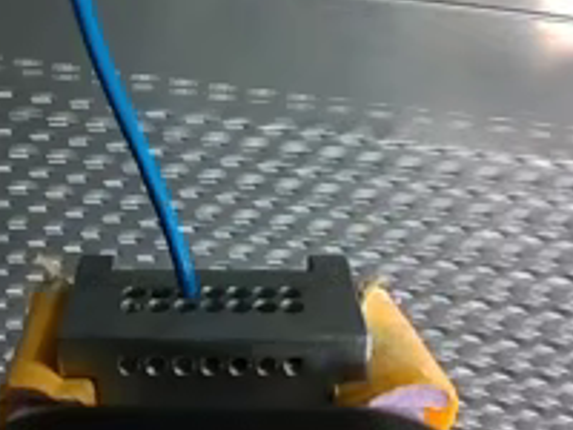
Operator: Could you tell me how far apart the spot at (x=273, y=7) and the spot at (x=508, y=213) really are in m? Format: JSON
Robot: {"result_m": 0.161}
Operator: How far off is the spot at (x=499, y=81) from whoever took this picture in m? Format: JSON
Robot: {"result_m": 0.437}
Operator: What's the distance to the spot at (x=15, y=136) from the camera position in m? Format: JSON
Robot: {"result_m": 0.437}
Operator: How far does the spot at (x=273, y=7) lie from the point of view of this shot in m? Format: JSON
Robot: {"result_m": 0.421}
Operator: How far is the spot at (x=508, y=213) from where the picture was taken in m? Format: JSON
Robot: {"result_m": 0.460}
Operator: How far do you reckon the spot at (x=15, y=136) is from the spot at (x=468, y=64) in m? Format: JSON
Robot: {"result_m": 0.232}
Operator: What's the distance from my viewpoint to the spot at (x=442, y=159) in m? Format: JSON
Robot: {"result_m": 0.450}
Operator: How far does the camera sit from the spot at (x=468, y=170) in m? Format: JSON
Robot: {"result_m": 0.452}
